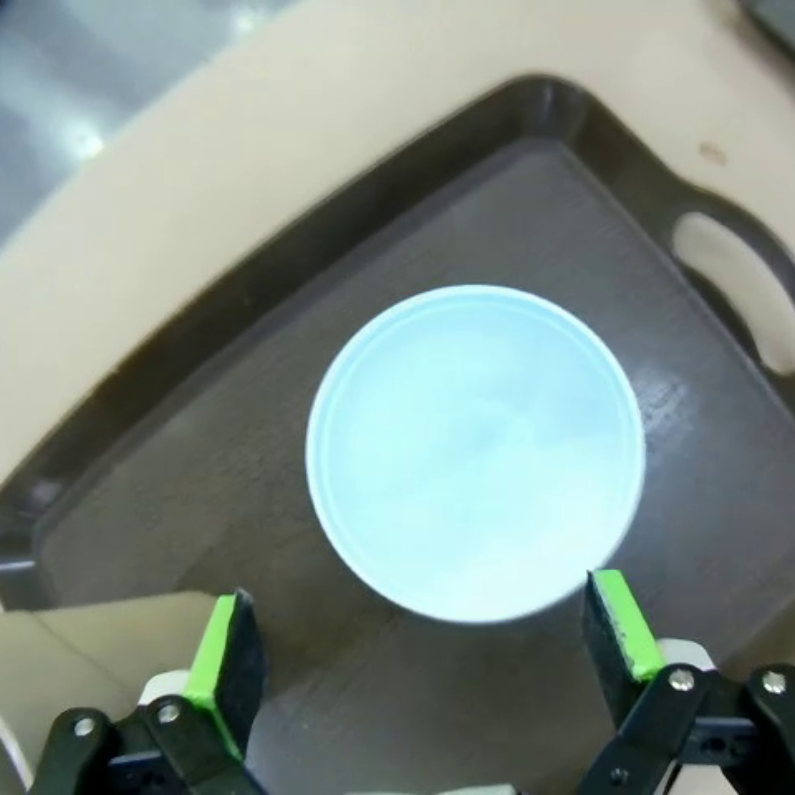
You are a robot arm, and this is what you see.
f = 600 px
- With the light blue bowl at (476, 434) as reference, answer right or left: where is the dark tray at (168, 487) in the image?
- Left
- Estimate the width of the light blue bowl at (476, 434): is it above 0.3 m? True or false?
- False
